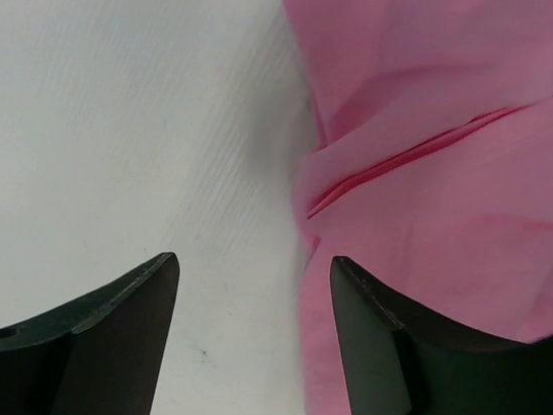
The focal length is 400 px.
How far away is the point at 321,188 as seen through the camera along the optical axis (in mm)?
196

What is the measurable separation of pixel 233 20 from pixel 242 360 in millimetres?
223

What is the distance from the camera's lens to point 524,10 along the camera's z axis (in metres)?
0.17

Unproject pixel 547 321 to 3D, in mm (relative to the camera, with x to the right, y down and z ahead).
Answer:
(143, 60, 208)

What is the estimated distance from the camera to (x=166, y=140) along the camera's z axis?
23.5 cm

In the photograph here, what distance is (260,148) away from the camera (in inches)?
9.06

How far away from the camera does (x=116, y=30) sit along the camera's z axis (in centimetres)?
21.6

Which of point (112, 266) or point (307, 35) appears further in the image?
point (112, 266)

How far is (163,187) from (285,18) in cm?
12.0

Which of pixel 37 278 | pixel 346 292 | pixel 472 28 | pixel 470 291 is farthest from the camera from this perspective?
pixel 37 278

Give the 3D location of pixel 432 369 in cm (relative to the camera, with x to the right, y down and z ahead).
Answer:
(2.4, 2.5, 6.0)

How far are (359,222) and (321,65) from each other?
80mm

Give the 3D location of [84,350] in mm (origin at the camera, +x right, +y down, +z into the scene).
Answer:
(-37, 27, 74)

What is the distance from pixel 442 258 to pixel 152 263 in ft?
0.49

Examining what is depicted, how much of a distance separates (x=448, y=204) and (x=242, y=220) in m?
0.12

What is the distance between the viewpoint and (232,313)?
0.27 metres

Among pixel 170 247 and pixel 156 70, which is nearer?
pixel 156 70

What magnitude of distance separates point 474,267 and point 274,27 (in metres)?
0.16

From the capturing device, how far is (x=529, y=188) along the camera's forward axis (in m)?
0.19

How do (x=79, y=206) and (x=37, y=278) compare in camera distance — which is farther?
(x=37, y=278)

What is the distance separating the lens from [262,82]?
218 mm

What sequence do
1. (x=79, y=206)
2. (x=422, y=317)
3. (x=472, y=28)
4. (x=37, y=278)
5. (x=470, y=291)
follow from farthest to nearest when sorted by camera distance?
(x=37, y=278) > (x=79, y=206) > (x=470, y=291) > (x=472, y=28) > (x=422, y=317)

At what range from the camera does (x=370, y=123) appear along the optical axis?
0.19 meters
